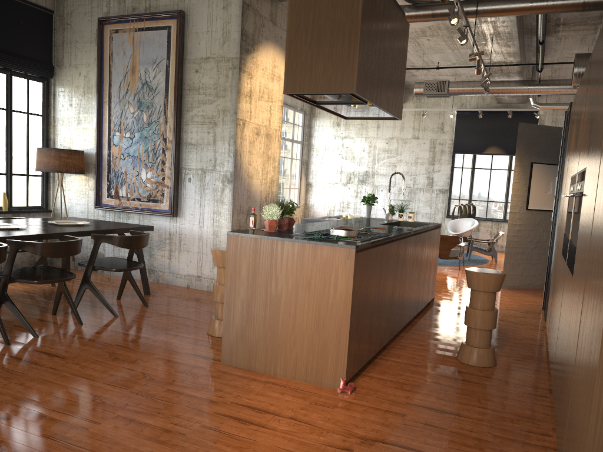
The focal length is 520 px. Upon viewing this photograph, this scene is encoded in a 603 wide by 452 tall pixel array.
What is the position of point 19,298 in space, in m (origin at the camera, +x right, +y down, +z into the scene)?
(-3.74, 0.74, 6.91)

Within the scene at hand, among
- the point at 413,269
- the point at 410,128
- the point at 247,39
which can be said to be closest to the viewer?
the point at 413,269

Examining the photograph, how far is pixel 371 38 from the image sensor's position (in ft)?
14.8

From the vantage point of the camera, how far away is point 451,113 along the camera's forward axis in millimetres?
17115

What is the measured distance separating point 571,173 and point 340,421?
3.48m

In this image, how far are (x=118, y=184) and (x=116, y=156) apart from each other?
0.45 metres

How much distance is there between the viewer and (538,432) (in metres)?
3.91

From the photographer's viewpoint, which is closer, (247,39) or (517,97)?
(247,39)

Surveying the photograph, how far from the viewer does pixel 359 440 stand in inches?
142

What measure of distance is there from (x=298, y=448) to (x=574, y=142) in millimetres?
4177

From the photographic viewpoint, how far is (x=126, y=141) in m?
8.47

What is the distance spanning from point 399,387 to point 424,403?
35cm

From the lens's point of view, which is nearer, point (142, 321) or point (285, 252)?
point (285, 252)

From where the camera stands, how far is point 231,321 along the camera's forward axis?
487 cm

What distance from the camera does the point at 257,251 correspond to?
4702mm

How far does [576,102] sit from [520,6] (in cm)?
210

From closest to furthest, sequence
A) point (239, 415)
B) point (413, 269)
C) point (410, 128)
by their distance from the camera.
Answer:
point (239, 415)
point (413, 269)
point (410, 128)

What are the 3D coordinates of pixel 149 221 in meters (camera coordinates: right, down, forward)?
(-2.46, -0.35, 8.48)

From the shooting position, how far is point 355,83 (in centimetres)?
428

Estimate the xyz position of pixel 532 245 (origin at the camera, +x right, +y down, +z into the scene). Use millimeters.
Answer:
(4441, 44, 10055)

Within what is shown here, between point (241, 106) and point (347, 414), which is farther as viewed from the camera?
point (241, 106)

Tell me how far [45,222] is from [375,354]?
4.77 meters

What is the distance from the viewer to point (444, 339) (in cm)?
624
